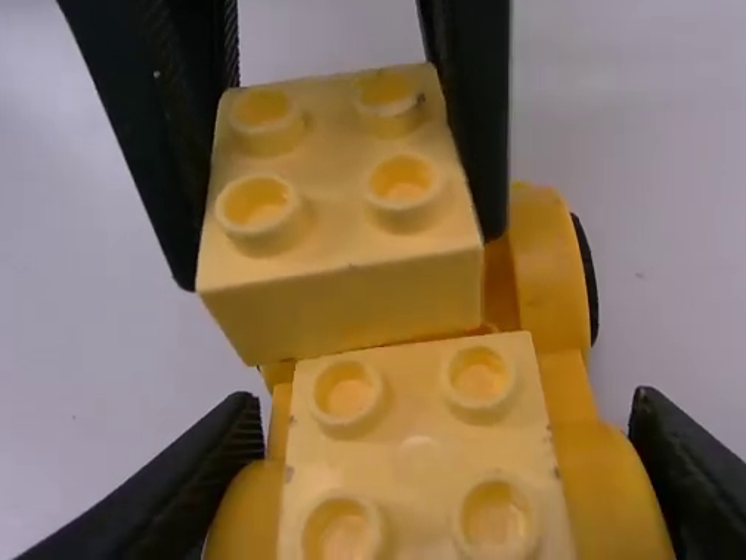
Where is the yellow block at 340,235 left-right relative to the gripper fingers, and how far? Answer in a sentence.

Taken left-right from the claw, the yellow block at 340,235 is located 12mm to the left.

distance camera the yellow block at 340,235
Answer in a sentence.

As far as I can tell, the yellow block at 340,235 is 69mm from the camera.

